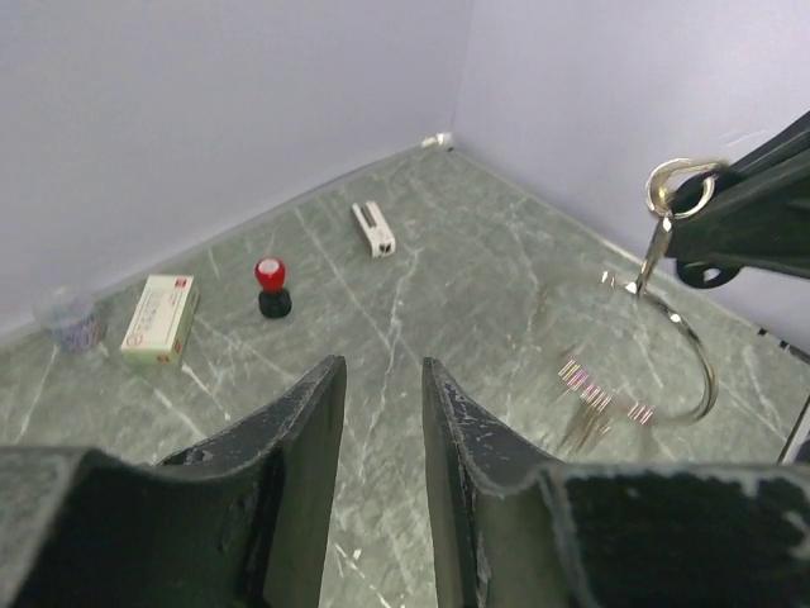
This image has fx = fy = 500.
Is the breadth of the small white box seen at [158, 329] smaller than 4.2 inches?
yes
